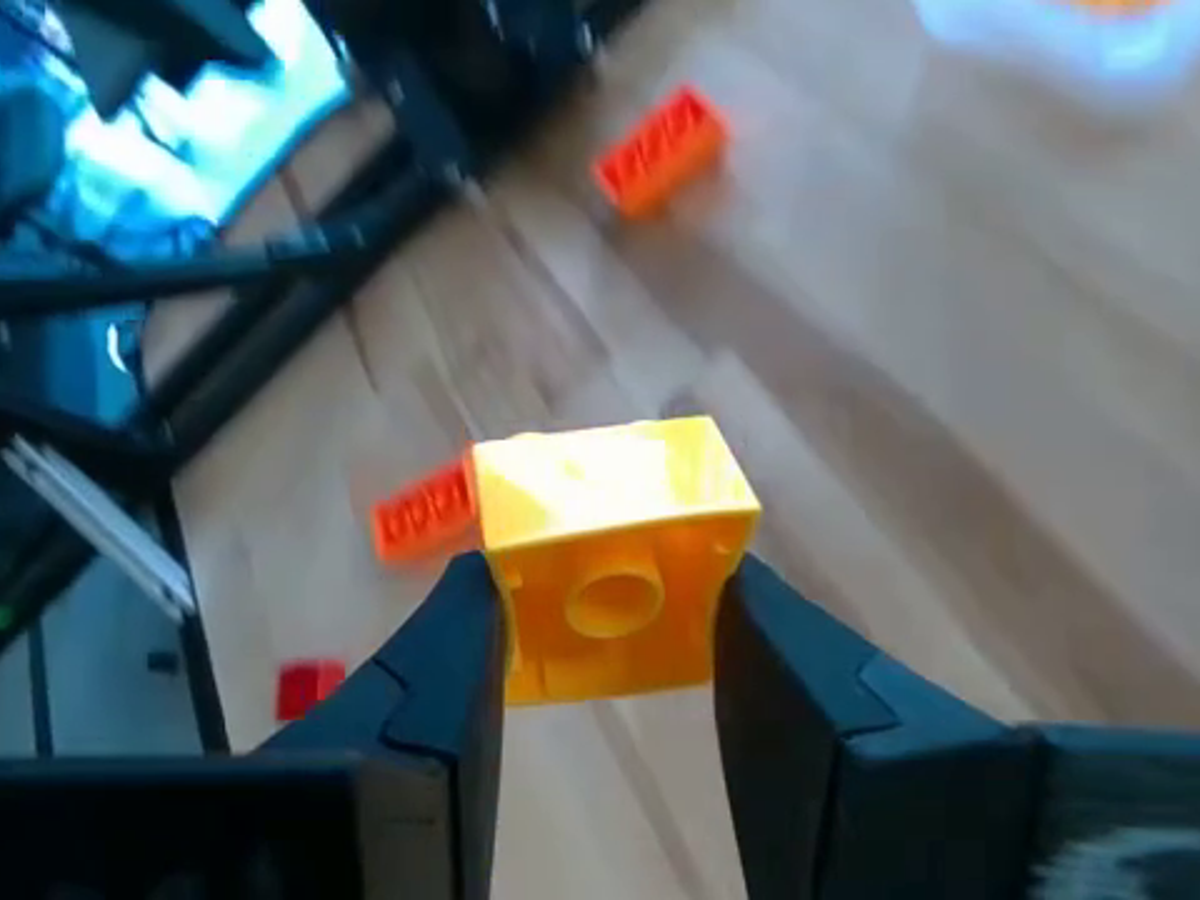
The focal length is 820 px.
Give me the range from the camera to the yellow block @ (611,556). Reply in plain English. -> Somewhere near 95 mm.
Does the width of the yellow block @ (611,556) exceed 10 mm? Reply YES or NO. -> YES
